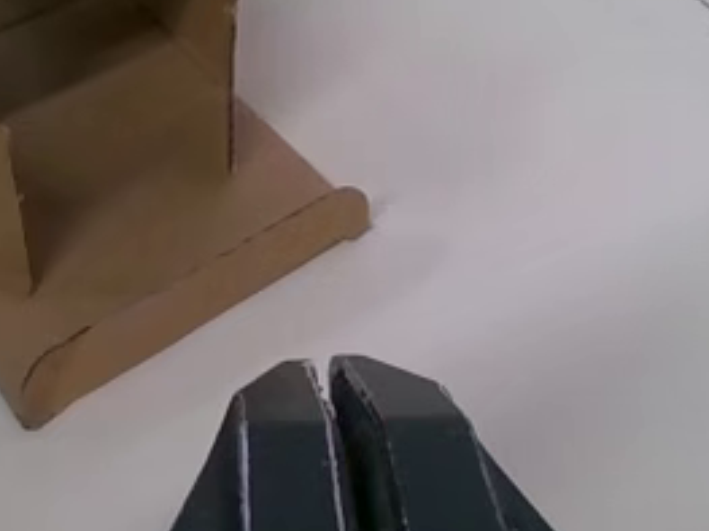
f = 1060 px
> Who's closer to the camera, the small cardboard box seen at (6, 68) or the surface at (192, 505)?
the surface at (192, 505)
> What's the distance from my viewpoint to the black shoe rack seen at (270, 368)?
I can't spot any black shoe rack.
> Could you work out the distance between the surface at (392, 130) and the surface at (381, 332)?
6.8 centimetres
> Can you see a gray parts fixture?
no
